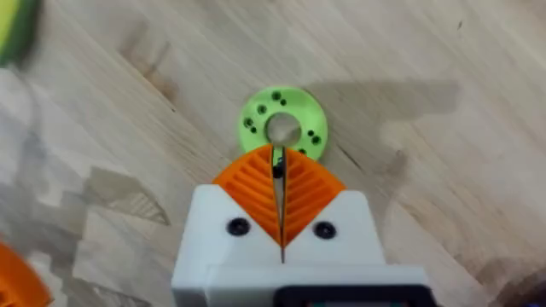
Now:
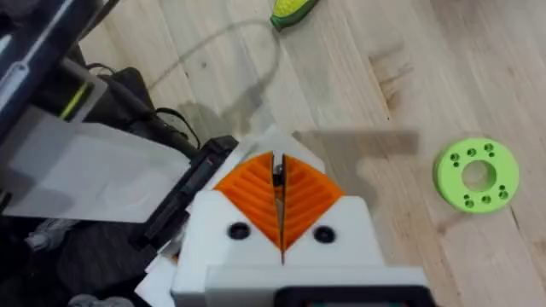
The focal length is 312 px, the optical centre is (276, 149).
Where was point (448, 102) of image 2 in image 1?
[223, 63]
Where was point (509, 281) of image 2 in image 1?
[377, 224]
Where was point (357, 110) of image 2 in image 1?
[138, 115]
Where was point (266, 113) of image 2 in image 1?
[55, 162]
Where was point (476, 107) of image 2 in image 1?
[254, 54]
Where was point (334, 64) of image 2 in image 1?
[91, 77]
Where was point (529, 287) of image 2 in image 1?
[400, 221]
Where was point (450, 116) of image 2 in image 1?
[232, 77]
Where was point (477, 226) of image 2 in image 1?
hidden
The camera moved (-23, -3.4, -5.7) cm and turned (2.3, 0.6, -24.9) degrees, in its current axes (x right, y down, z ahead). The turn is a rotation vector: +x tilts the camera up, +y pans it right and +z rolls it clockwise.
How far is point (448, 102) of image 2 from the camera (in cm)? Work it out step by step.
Same point in image 1: (223, 63)
Lens distortion: small
With the camera's turn undone = (223, 63) rotated by (-2.3, -0.6, 24.9) degrees = (258, 61)
Disparity in x = 258 - 448 = -190 px
Pixels from centre = 258 - 276 = -18 px
Depth = (focal length × move right - pixels from centre × move ahead) / disparity = (312 × (-23) - (-18) × (-5.7)) / (-190) = (-7176 - 102.6) / (-190) = -7278.6 / (-190) = 38.3 cm
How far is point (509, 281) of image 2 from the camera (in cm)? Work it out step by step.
Same point in image 1: (377, 224)
Lens distortion: small
With the camera's turn undone = (377, 224) rotated by (-2.3, -0.6, 24.9) degrees = (331, 272)
Disparity in x = 331 - 509 = -178 px
Pixels from centre = 331 - 276 = 55 px
Depth = (focal length × move right - pixels from centre × move ahead) / disparity = (312 × (-23) - 55 × (-5.7)) / (-178) = (-7176 - (-313.5)) / (-178) = -6862.5 / (-178) = 38.6 cm
